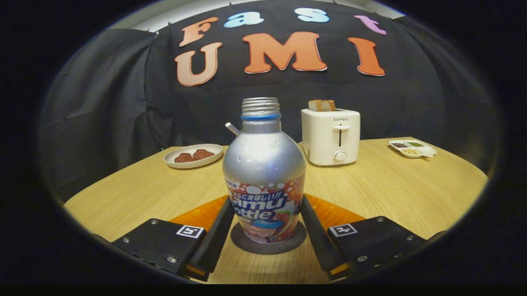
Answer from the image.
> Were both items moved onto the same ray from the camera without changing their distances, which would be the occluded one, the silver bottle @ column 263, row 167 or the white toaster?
the white toaster
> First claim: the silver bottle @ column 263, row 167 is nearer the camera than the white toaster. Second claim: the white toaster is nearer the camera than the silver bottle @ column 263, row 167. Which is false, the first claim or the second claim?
the second claim
